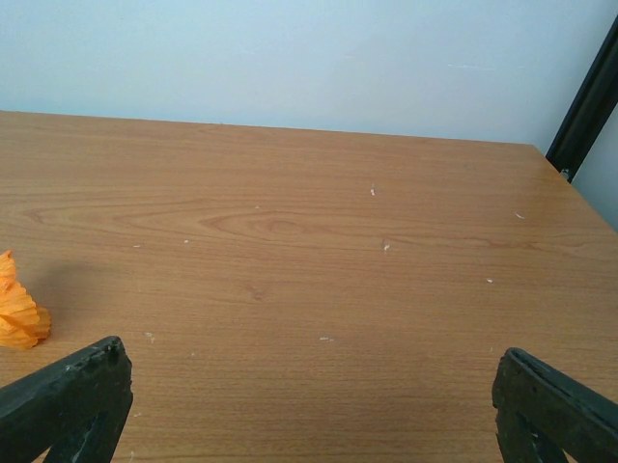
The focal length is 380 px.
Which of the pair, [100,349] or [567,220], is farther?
[567,220]

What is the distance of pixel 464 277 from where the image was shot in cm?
27.1

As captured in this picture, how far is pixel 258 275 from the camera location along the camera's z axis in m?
0.261

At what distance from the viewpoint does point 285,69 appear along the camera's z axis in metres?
0.423

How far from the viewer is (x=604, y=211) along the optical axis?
40.5cm

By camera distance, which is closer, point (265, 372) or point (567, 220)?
point (265, 372)

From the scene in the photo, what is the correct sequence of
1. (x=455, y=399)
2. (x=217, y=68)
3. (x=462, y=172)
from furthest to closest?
(x=217, y=68) → (x=462, y=172) → (x=455, y=399)

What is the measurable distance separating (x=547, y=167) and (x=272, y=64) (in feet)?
1.065

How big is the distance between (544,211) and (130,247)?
353 mm

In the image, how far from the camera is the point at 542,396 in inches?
2.88

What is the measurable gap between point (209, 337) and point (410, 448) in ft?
0.400

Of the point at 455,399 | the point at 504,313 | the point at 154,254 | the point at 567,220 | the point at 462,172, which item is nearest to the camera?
the point at 455,399

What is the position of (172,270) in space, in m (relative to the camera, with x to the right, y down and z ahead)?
(-0.094, 0.028, 0.259)

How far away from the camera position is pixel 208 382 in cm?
19.8

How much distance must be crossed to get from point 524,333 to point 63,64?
0.528 meters

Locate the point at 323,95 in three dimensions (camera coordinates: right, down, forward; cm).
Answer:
(1.7, -15.6, 43.8)

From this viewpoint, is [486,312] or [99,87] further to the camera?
[99,87]

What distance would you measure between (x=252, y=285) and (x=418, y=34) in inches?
12.60

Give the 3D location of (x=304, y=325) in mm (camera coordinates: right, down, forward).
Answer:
(-2, 59, 231)

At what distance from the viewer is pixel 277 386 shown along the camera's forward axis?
19.9cm

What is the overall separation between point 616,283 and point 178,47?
463mm

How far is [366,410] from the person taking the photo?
191 mm

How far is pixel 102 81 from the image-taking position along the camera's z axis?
44.0 cm
